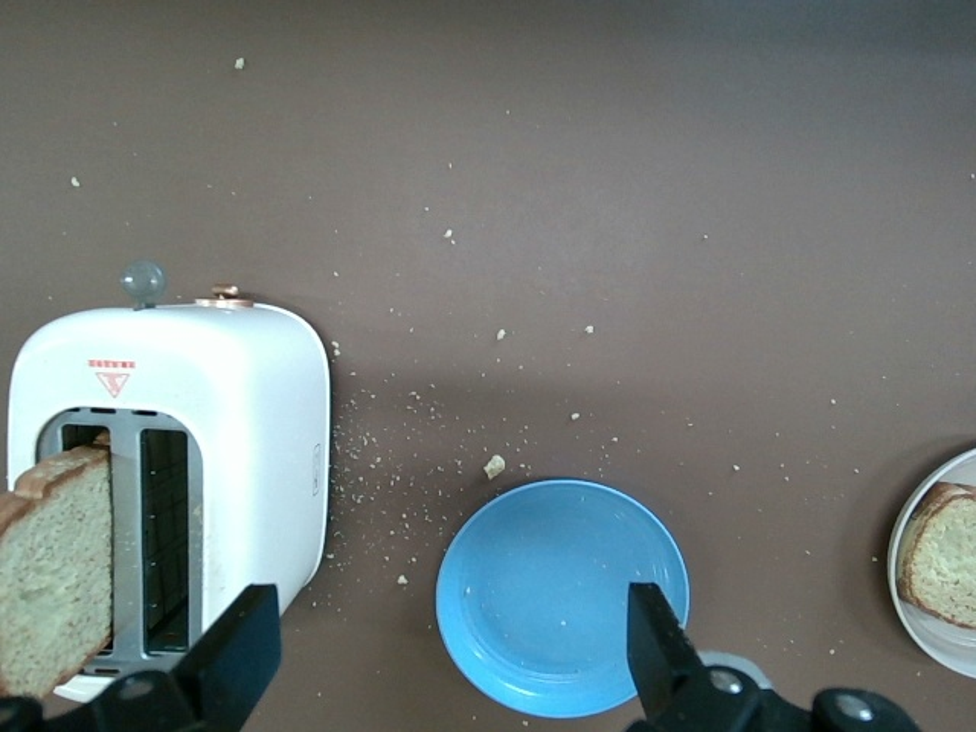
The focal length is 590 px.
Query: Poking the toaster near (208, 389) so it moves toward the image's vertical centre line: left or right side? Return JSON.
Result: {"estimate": "left"}
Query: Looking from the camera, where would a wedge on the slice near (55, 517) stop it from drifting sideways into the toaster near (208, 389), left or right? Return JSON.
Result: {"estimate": "right"}
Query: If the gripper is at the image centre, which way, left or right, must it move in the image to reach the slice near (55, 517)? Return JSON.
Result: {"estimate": "left"}
